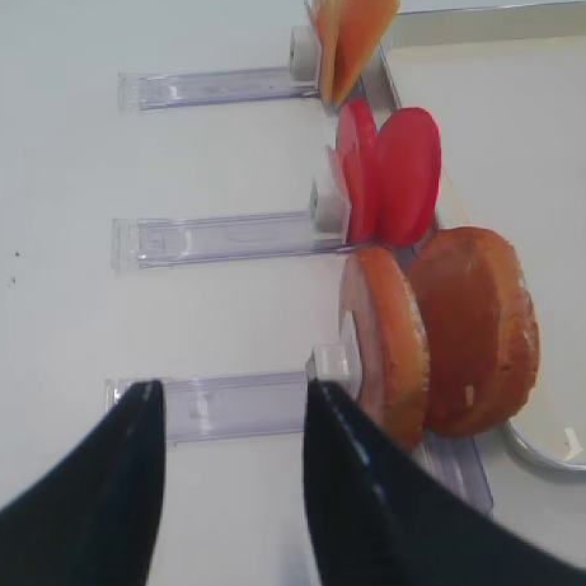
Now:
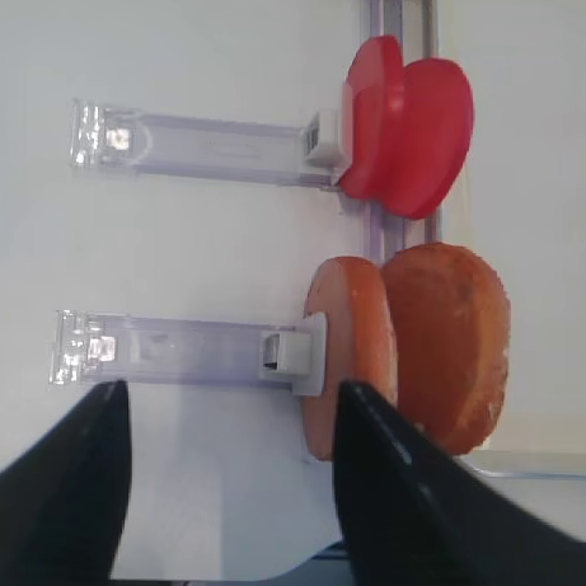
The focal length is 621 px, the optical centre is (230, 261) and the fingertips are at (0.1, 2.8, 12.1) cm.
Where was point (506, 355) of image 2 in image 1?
[524, 286]
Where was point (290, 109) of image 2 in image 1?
[296, 201]
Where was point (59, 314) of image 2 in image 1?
[109, 383]
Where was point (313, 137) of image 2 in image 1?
[315, 203]
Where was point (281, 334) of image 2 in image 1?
[319, 349]
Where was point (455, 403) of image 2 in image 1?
[491, 342]
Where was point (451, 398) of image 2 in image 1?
[486, 341]
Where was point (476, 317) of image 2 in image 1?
[483, 259]
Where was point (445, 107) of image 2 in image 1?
[414, 134]
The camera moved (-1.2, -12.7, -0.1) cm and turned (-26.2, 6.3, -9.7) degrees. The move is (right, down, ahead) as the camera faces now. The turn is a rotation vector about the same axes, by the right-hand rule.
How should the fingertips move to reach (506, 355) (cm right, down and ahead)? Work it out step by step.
In image 1: (524, 286)
Lens distortion: small
With the camera's turn undone = (524, 286) rotated by (26.2, -6.3, 9.7) degrees = (477, 41)
Shift in y = 41 - 355 = -314 px
Pixels from centre = 41 - 261 = -220 px
Depth = (focal length * move down - pixels from centre * move ahead) / shift = (621 * (-12.7) - (-220) * (-0.1)) / (-314) = (-7886.7 - 22) / (-314) = -7908.7 / (-314) = 25.2 cm
Right of the camera = (x - centre x) * depth / focal length = (506 - 230) * 25.2 / 621 = 11.2 cm
Down from the camera = (y - centre y) * depth / focal length = (355 - 261) * 25.2 / 621 = 3.8 cm
From the fingertips = (right, down, depth) - fingertips = (11.2, 3.8, 25.2) - (0.1, 2.8, 12.1) = (11.1, 1.0, 13.1) cm
Would closing now pinch that exact spot? no
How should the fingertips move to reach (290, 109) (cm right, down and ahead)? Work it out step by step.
In image 1: (296, 201)
Lens distortion: small
With the camera's turn undone = (296, 201) rotated by (26.2, -6.3, 9.7) degrees = (269, -111)
Shift in y = -111 - 109 = -220 px
Pixels from centre = -111 - 261 = -372 px
Depth = (focal length * move down - pixels from centre * move ahead) / shift = (621 * (-12.7) - (-372) * (-0.1)) / (-220) = (-7886.7 - 37.2) / (-220) = -7923.9 / (-220) = 36.0 cm
Right of the camera = (x - centre x) * depth / focal length = (290 - 230) * 36.0 / 621 = 3.5 cm
Down from the camera = (y - centre y) * depth / focal length = (109 - 261) * 36.0 / 621 = -8.8 cm
From the fingertips = (right, down, depth) - fingertips = (3.5, -8.8, 36.0) - (0.1, 2.8, 12.1) = (3.4, -11.6, 23.9) cm
Would closing now pinch that exact spot? no
